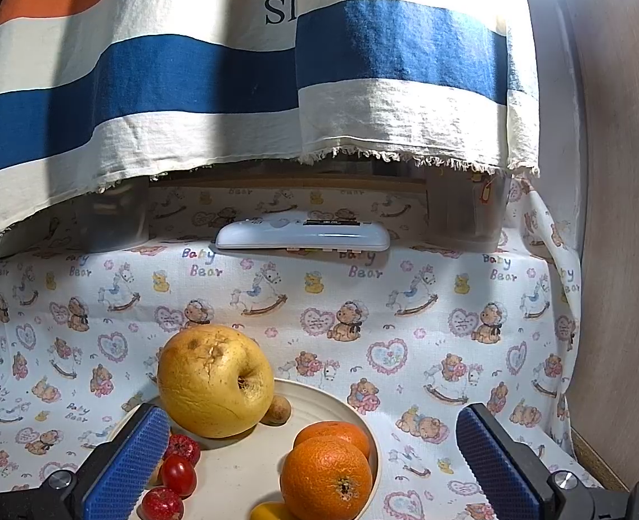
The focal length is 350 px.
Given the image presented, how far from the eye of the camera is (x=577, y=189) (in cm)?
27.5

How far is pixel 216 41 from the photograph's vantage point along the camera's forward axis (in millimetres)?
244

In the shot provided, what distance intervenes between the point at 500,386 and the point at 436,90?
0.250 metres

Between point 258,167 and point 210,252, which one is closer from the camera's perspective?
point 210,252

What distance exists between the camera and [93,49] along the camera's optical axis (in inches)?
8.08

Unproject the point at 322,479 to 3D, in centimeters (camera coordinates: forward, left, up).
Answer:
(14.0, -0.2, -10.3)

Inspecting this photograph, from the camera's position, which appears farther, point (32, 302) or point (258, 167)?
point (258, 167)

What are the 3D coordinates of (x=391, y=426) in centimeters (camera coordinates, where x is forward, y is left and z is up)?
(27.6, -6.5, -14.5)

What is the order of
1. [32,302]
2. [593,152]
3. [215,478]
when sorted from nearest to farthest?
[215,478] < [593,152] < [32,302]

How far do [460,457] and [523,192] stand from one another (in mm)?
271

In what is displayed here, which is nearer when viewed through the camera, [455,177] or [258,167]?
[455,177]

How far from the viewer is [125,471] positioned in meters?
0.065

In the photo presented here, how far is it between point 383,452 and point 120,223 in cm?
31.0

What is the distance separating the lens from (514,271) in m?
0.284

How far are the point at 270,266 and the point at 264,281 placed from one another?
13 millimetres

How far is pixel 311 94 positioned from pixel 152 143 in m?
0.116

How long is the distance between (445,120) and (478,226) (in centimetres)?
12.4

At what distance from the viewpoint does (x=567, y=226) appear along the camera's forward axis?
0.285 meters

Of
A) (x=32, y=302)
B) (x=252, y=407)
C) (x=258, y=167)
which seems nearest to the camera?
(x=252, y=407)

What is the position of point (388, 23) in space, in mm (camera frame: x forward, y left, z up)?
(186, -45, 158)

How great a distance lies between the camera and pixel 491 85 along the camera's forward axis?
0.667ft

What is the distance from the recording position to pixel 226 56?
259 mm

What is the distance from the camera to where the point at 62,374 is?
0.282 m
